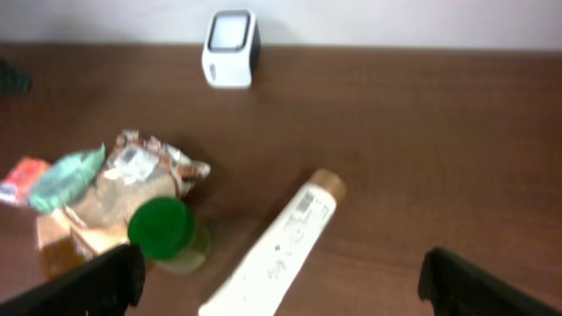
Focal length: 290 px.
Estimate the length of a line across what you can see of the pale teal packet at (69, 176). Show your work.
Actual span ≈ 14.7 cm
Edge pixels: (37, 209), (102, 144)
Span in pixels = √((102 − 37)² + (209 − 144)²) = 92 px
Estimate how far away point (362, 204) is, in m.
0.370
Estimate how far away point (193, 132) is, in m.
0.489
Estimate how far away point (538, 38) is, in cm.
47.4
